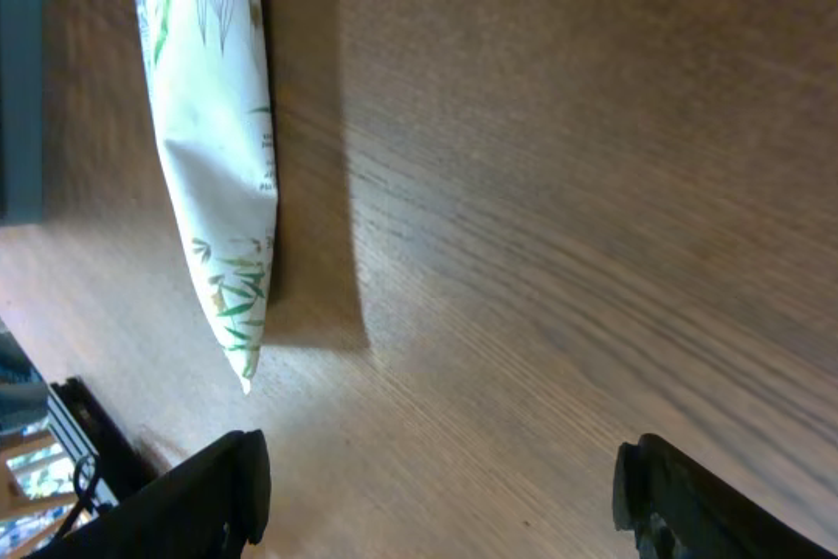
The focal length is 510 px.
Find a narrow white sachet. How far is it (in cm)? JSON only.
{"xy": [202, 33], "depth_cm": 20.6}
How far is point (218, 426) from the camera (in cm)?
33.2
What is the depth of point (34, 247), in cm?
46.7
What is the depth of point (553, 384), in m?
0.186
